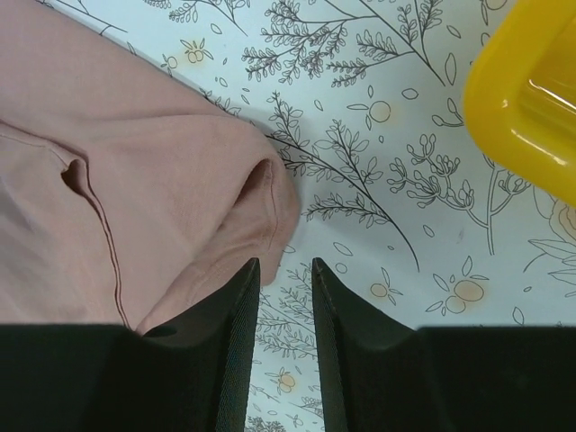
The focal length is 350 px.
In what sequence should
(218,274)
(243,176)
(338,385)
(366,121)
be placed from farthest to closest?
(218,274), (243,176), (366,121), (338,385)

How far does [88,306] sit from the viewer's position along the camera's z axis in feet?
0.914

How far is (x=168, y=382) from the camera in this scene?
4.8 cm

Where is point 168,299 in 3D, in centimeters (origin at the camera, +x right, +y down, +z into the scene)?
(-8.3, 5.5, 24.6)

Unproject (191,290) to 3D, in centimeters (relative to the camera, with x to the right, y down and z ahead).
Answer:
(-6.5, 4.7, 23.6)

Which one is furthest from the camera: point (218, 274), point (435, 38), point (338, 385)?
point (218, 274)

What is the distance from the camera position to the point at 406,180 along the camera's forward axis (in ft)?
0.520

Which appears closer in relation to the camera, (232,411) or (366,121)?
(232,411)

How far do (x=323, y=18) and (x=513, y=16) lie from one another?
0.286ft

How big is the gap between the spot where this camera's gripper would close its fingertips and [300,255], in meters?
0.045

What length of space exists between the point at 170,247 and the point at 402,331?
0.177 metres

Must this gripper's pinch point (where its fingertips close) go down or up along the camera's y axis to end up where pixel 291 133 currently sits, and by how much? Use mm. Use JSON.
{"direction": "up", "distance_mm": 61}

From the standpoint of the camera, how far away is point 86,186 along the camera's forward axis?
0.743 feet

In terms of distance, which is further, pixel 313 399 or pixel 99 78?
pixel 313 399

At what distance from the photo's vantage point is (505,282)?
0.521 feet

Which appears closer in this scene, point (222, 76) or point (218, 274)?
point (222, 76)

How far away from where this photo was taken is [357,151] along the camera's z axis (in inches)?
6.37

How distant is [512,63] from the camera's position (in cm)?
7.9

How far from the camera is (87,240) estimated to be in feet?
0.813

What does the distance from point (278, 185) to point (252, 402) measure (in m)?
0.170

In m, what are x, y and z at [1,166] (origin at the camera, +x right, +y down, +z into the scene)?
(-0.204, -0.038, 0.249)

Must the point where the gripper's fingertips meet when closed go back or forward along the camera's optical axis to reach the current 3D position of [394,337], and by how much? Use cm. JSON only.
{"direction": "back", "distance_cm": 7.9}

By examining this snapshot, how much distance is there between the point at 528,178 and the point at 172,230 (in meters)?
0.184

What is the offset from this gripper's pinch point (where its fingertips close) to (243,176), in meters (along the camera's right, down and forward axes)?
(-0.021, -0.041, 0.031)

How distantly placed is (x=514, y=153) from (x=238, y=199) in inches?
5.31

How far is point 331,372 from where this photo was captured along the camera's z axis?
3.13 inches

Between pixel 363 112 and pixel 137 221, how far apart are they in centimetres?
15.5
